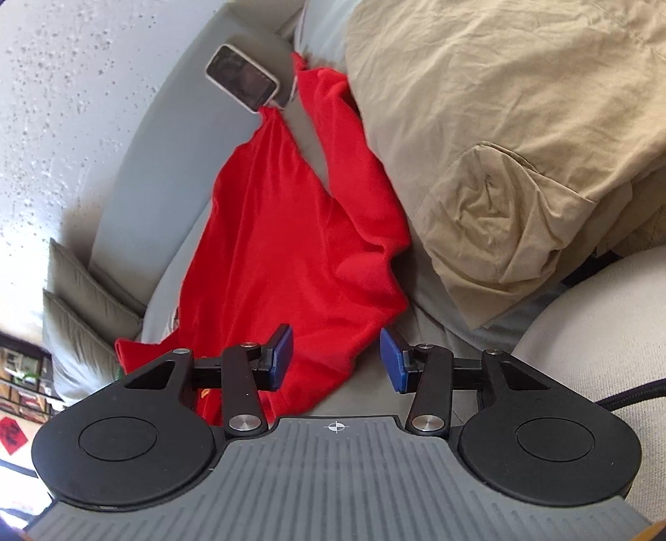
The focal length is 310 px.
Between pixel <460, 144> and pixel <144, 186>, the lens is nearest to pixel <460, 144>.
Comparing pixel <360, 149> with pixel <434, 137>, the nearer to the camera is pixel <434, 137>.
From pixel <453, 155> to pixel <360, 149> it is 12 centimetres.
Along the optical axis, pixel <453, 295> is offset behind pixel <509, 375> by 7 centimetres.
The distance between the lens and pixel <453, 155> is 12 centimetres.
